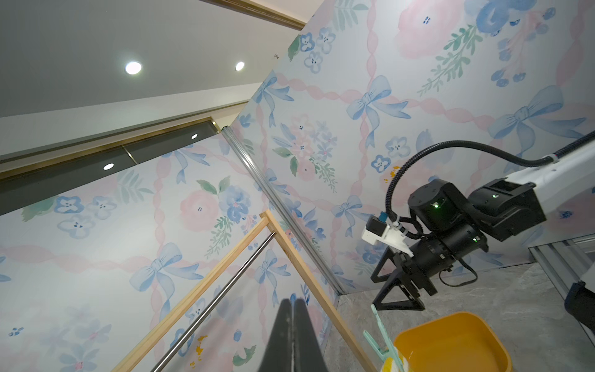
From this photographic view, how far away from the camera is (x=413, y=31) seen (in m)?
0.548

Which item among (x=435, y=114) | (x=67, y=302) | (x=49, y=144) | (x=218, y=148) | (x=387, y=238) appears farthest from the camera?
(x=49, y=144)

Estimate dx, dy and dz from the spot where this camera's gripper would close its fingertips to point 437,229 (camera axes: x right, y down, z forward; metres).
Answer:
(0.254, 0.015, 0.271)

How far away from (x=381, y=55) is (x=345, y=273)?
0.885m

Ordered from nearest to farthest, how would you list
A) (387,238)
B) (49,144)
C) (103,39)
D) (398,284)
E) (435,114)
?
(398,284) < (387,238) < (435,114) < (103,39) < (49,144)

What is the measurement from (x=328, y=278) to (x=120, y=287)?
2.787ft

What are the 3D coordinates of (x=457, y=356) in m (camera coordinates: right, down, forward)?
(0.442, 0.418, 0.556)

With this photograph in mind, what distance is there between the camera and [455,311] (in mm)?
657

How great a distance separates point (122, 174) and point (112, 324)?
1.241ft

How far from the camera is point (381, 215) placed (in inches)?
15.92

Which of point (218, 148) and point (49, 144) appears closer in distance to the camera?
point (218, 148)

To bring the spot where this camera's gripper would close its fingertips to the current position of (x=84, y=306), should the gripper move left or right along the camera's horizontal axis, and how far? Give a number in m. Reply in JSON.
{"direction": "left", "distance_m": 0.478}

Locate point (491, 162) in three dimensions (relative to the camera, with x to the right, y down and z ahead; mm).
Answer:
(578, -73, 605)

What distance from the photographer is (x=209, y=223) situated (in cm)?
76.1

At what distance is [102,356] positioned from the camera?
1.519ft

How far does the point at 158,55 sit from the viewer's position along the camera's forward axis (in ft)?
5.827

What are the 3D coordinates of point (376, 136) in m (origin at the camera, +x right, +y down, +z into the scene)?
(0.282, -0.168, 0.703)

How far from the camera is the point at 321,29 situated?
2.073 ft

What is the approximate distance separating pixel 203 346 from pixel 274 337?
69.8cm

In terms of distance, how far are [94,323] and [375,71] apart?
94.6cm

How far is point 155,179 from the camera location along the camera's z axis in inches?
27.07

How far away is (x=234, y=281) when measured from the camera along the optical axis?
1.139 ft

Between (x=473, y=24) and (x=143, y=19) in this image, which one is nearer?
(x=473, y=24)

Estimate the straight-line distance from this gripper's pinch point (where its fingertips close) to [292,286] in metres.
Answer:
0.885

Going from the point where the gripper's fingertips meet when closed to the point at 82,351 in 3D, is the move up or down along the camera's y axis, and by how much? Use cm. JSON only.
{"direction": "down", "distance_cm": 27.7}

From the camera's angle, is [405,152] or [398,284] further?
[405,152]

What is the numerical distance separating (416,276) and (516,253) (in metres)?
0.621
